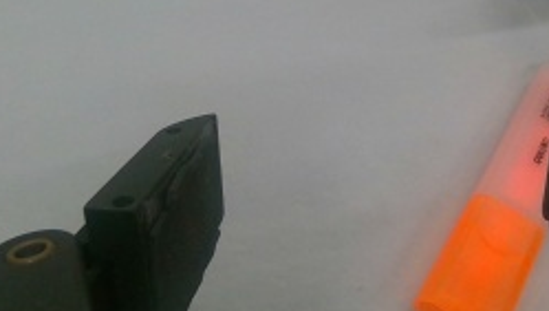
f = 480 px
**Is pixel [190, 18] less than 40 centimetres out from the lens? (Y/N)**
Y

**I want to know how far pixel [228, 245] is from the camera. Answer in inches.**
Roughly 5.8 inches.

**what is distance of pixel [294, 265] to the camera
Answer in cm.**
Approximately 14.4 centimetres.

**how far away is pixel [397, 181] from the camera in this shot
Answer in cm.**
Looks like 15.9 centimetres.

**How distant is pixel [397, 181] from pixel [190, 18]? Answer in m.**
Estimated: 0.107 metres.

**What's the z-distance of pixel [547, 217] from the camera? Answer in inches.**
Its depth is about 3.6 inches.

